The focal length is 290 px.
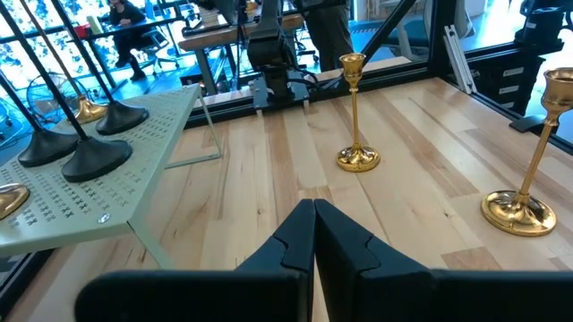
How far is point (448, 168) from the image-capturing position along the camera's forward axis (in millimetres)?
415

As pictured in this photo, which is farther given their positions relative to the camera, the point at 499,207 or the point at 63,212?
the point at 499,207

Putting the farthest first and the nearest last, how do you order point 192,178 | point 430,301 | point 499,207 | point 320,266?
1. point 192,178
2. point 499,207
3. point 320,266
4. point 430,301

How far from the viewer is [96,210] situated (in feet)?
0.79

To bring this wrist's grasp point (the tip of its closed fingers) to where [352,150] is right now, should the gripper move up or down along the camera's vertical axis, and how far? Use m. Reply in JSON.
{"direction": "up", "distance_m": 0.041}

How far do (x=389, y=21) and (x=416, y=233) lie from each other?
0.47m

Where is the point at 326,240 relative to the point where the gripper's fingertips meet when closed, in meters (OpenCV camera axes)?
(0.000, 0.002, -0.028)

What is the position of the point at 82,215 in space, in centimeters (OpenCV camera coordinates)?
(-17.1, 4.2, 23.9)

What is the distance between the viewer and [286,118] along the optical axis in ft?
2.11

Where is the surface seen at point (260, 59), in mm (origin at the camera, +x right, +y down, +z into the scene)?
(-57, -217, 601)

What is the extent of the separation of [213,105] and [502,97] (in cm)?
72.0

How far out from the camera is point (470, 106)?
1.785 ft

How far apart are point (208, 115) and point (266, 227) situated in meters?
0.25

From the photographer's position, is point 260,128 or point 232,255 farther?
point 260,128

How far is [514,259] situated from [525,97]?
0.63 meters

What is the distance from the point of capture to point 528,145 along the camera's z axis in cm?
42.4

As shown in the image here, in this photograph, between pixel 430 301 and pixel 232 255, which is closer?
pixel 430 301

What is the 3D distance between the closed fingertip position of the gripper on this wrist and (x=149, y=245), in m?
0.19

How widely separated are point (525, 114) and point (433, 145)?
0.48 m

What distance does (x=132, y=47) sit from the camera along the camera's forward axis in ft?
11.36

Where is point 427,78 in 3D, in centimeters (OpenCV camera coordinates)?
(33.1, -20.5, 68.6)

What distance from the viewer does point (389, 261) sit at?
61 mm

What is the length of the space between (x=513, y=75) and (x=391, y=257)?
2.766 ft

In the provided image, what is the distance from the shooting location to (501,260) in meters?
0.29

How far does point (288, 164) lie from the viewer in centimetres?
49.7

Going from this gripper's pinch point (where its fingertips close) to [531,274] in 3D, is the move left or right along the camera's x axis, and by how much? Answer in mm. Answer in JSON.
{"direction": "right", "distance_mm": 20}

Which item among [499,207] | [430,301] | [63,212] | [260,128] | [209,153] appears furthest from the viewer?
[260,128]
